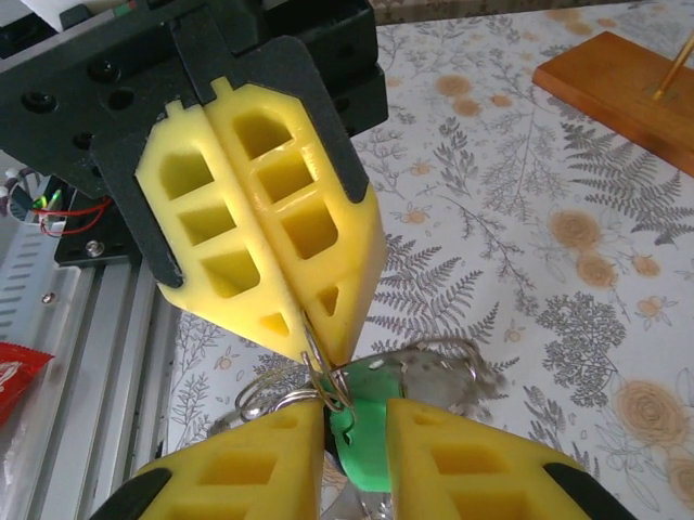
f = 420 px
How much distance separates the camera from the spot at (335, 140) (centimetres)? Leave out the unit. 9
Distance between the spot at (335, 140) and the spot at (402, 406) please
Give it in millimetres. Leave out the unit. 57
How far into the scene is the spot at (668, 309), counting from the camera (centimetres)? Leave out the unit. 30
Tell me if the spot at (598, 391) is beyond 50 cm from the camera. no
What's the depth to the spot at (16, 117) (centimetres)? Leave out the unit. 10
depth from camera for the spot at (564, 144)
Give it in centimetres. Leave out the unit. 40
